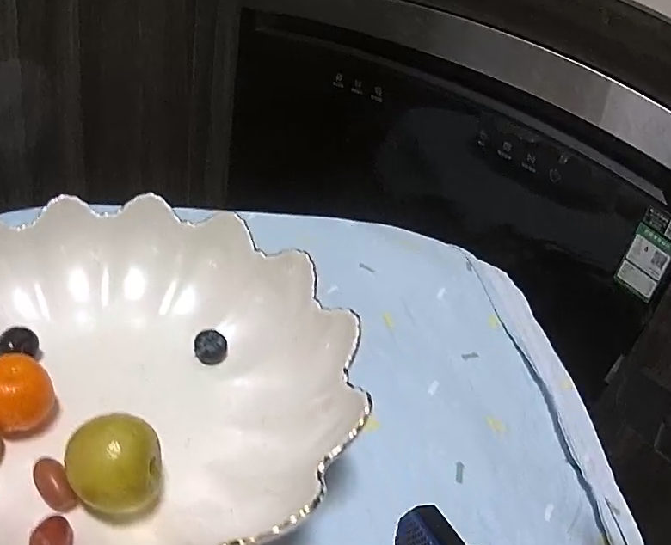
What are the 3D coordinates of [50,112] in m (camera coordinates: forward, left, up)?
(0.543, 0.322, 0.205)

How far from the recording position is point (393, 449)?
0.304 m

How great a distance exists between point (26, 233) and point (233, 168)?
0.480 meters

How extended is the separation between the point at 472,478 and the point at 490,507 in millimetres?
22

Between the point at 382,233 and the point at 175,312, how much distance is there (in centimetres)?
23.8

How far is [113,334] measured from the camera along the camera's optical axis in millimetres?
323

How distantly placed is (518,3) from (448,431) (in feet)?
1.293

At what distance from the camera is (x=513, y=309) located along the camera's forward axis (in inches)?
17.44

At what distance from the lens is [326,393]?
0.269 meters

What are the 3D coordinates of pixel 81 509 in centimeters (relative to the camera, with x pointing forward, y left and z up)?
(21.5, 12.0, -11.4)

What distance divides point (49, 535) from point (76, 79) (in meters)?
0.542

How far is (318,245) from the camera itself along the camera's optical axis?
47.4cm

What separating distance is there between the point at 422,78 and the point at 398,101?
0.135 feet

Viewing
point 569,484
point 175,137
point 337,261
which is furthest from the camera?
point 175,137

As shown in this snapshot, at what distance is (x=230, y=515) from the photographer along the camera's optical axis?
0.226m

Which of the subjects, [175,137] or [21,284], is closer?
[21,284]

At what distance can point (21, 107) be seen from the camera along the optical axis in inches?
20.00

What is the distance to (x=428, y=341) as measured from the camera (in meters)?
0.395

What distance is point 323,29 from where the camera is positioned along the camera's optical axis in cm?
59.1

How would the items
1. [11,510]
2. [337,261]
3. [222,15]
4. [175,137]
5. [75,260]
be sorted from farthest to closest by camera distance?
1. [175,137]
2. [222,15]
3. [337,261]
4. [75,260]
5. [11,510]

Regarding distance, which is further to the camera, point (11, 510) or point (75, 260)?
point (75, 260)

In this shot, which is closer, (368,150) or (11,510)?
(11,510)

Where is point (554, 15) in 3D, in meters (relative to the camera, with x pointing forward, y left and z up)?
(0.426, -0.219, 0.243)
